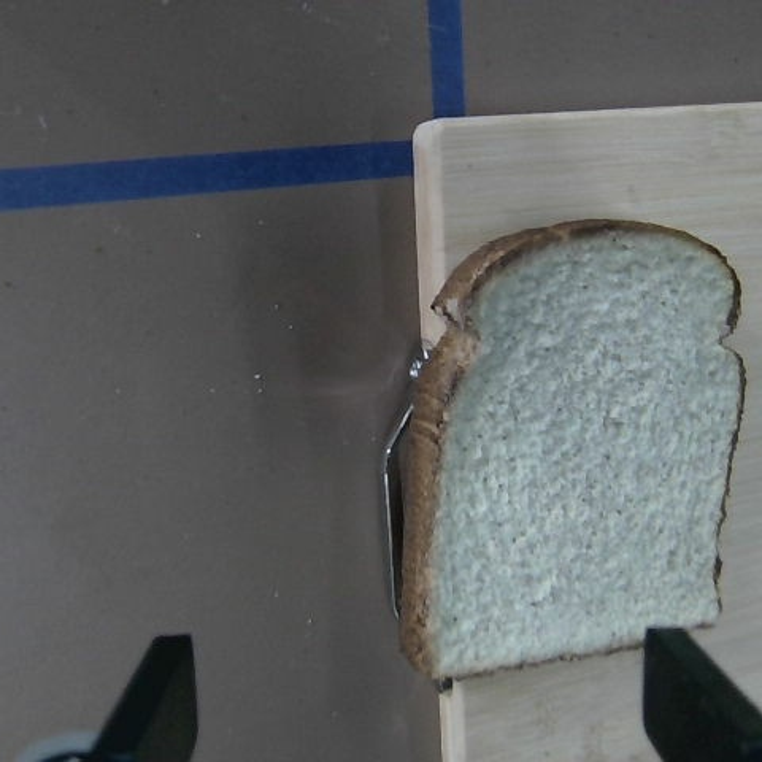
<question>Quick sanity check: is the bread near (580, 392) closer than 20 cm to the end effector tips? Yes or no?</question>
<answer>Yes</answer>
